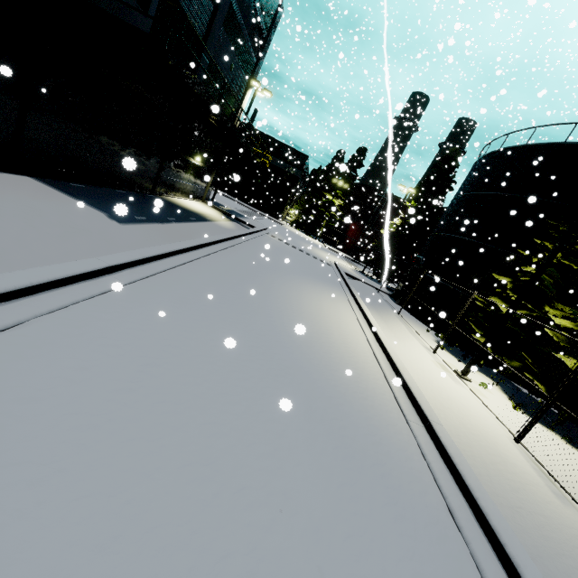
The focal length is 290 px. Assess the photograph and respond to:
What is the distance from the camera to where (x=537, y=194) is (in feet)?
52.0

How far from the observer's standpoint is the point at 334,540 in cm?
307

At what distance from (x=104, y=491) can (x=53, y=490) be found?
37cm

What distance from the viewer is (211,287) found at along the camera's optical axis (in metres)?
7.98

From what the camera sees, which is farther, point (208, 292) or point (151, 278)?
point (208, 292)

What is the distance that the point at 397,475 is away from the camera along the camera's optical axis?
14.6 feet

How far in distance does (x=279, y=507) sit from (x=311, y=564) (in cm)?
55

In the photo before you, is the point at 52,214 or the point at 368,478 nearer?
the point at 368,478

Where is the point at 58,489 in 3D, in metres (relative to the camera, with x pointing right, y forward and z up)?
(-1.89, 2.37, -1.64)

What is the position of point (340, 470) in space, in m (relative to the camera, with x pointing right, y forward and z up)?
(0.71, 4.01, -2.51)

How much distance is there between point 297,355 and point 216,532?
4173mm

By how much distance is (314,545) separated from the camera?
2926 millimetres

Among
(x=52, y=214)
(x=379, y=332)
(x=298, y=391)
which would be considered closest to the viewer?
(x=298, y=391)

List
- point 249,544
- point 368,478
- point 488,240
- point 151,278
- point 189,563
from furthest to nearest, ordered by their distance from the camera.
point 488,240, point 151,278, point 368,478, point 249,544, point 189,563

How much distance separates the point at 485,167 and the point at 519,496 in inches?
823

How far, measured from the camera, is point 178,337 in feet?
16.7

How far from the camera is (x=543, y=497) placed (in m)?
5.76

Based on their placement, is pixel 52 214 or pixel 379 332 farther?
pixel 379 332

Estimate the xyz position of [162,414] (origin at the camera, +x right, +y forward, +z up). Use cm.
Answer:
(-153, 348, -152)

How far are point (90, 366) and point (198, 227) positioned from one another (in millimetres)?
12561

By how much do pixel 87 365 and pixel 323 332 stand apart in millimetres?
6377

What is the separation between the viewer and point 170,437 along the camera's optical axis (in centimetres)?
327

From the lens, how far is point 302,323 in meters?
8.74
